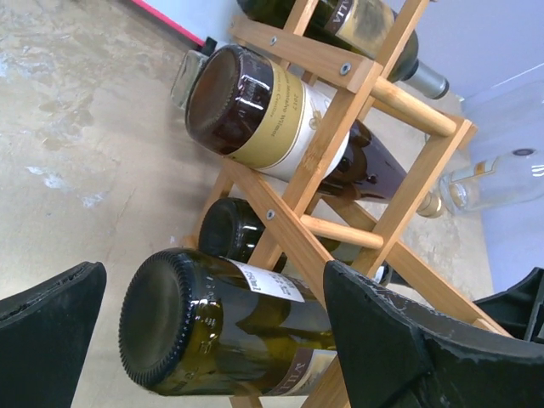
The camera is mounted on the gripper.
Horizontally, the gripper falls on this side of the rack @ [354, 74] in the photo: left
The wine bottle @ [224, 329] is placed, relative to the rack @ [354, 74], to the left in this shot.
Looking at the image, the wine bottle @ [224, 329] is positioned relative to the rack @ [354, 74] in this vertical direction: down.
